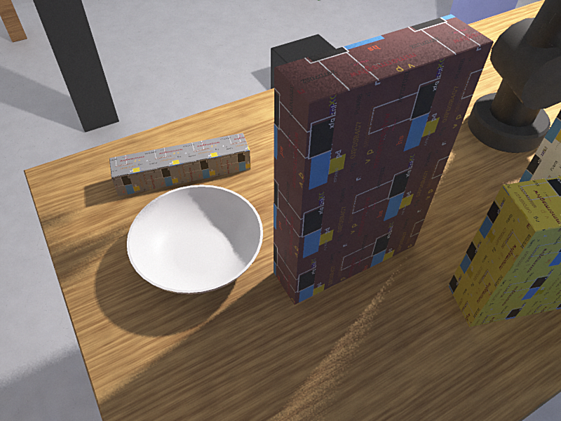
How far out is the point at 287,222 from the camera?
1.547 ft

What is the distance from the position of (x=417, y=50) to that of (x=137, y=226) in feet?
1.260

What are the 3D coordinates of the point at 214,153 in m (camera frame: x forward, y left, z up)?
(0.669, 0.094, 0.081)

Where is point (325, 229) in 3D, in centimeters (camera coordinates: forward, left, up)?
(47.1, -4.5, -1.9)

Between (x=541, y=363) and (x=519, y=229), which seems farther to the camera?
(x=541, y=363)

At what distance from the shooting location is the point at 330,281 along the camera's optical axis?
562 mm

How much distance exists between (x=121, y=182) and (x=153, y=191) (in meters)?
0.047

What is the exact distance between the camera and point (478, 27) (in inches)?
38.86

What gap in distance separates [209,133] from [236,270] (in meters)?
0.278

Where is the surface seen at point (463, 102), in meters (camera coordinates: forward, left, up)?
(0.436, -0.170, 0.100)

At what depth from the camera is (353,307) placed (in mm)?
557

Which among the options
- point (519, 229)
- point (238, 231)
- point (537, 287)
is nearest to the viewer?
point (519, 229)

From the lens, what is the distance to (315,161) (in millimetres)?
386

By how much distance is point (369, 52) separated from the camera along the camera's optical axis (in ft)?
1.247

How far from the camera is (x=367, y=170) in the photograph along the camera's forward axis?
43.5 cm

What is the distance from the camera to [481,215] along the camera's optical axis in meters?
0.653

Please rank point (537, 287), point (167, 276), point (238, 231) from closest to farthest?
point (537, 287)
point (167, 276)
point (238, 231)

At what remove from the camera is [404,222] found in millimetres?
553

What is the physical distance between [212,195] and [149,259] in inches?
4.60

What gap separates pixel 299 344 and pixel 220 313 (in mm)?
99

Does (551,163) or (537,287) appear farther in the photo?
(551,163)

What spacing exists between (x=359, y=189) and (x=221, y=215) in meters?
0.236
